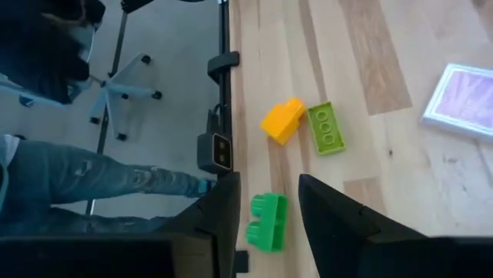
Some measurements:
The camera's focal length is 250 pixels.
**Suppose you trimmed away the right half of the picture. Would most of the lime-green brick at pixel (327,128) remain?
(A) yes
(B) no**
(B)

**Measuring distance in pixels from the image's bottom edge, which of the yellow brick at pixel (283,121) or the bright green brick at pixel (267,221) is farther?
(A) the yellow brick
(B) the bright green brick**
(A)

